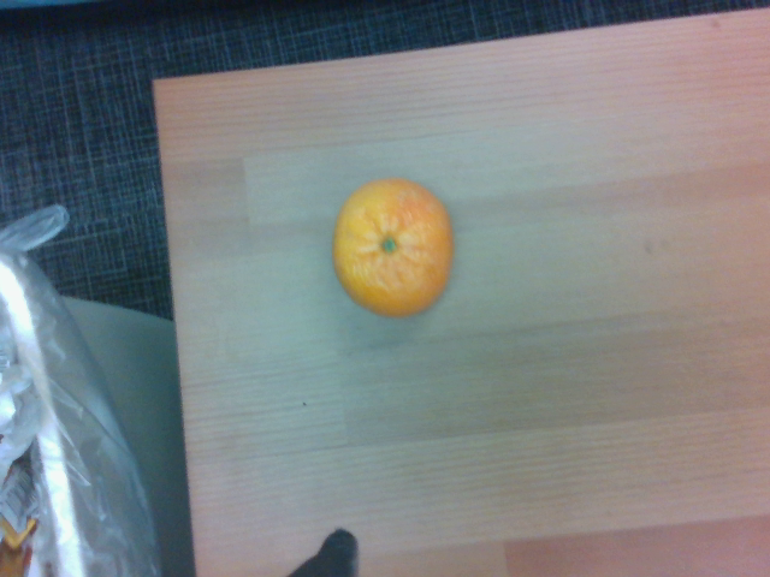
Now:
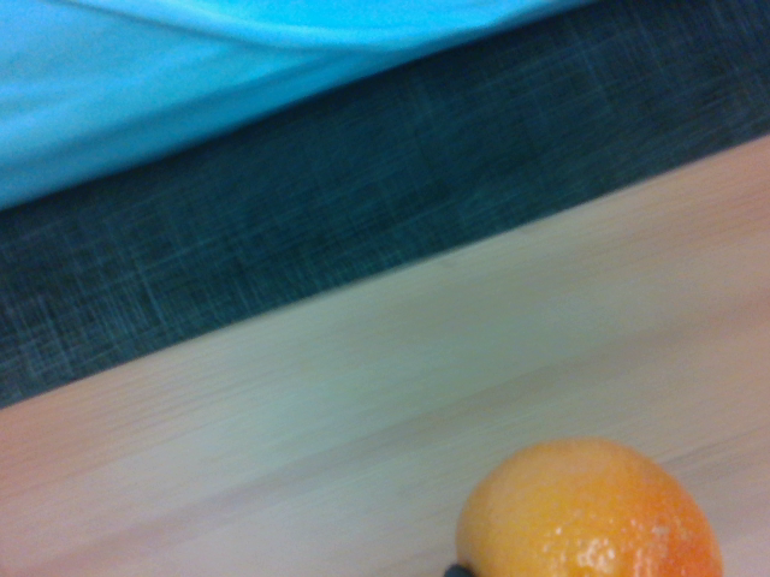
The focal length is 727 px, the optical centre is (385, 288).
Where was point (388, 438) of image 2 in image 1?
[615, 192]
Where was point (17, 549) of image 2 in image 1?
[249, 211]
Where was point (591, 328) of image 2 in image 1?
out of view
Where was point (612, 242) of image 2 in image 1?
out of view
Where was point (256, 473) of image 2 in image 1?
[482, 195]
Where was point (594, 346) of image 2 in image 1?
out of view
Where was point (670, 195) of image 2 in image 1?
out of view
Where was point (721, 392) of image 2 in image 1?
out of view
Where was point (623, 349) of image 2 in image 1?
out of view
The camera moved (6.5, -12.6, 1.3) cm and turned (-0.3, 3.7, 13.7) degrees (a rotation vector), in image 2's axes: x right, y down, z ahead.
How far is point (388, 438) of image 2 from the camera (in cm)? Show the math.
In image 1: (615, 192)
Lens distortion: small
With the camera's turn undone = (615, 192) rotated by (0.3, -3.7, -13.7) degrees = (536, 144)
Shift in y = 144 - 438 = -294 px
Pixels from centre = 144 - 288 = -144 px
Depth = (focal length * move down - pixels from centre * move ahead) / shift = (727 * (-12.6) - (-144) * 1.3) / (-294) = (-9160.2 - (-187.2)) / (-294) = -8973 / (-294) = 30.5 cm
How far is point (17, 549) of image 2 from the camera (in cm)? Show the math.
In image 1: (249, 211)
Lens distortion: small
With the camera's turn undone = (249, 211) rotated by (0.3, -3.7, -13.7) degrees = (185, 247)
Shift in y = 247 - 549 = -302 px
Pixels from centre = 247 - 288 = -41 px
Depth = (focal length * move down - pixels from centre * move ahead) / shift = (727 * (-12.6) - (-41) * 1.3) / (-302) = (-9160.2 - (-53.3)) / (-302) = -9106.9 / (-302) = 30.2 cm
